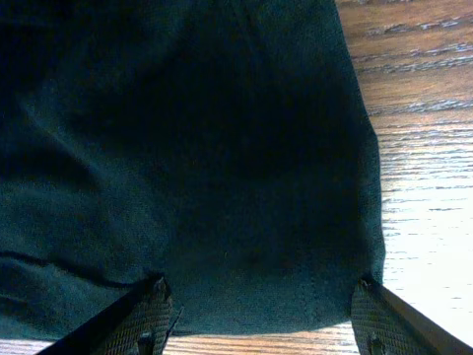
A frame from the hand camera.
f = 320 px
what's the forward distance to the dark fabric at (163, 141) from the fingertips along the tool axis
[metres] 0.015 m
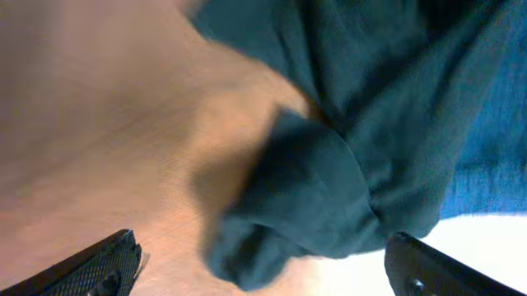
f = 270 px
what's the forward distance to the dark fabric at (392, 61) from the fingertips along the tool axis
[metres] 0.143 m
